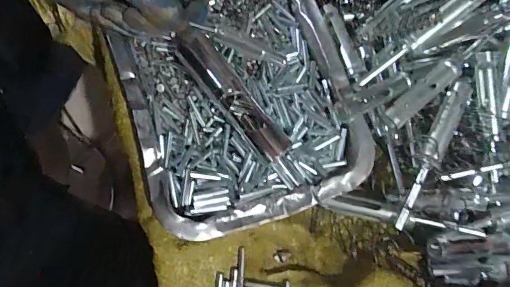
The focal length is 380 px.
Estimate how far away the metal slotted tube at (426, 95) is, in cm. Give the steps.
Opposite edges: (385, 127), (456, 65)
True size ≈ 8.0 cm
Size in the image = √((456 − 385)² + (127 − 65)²) = 94 px
Distance = focal length × true size ÷ size in the image = 380 × 8.0 ÷ 94 = 32.3 cm
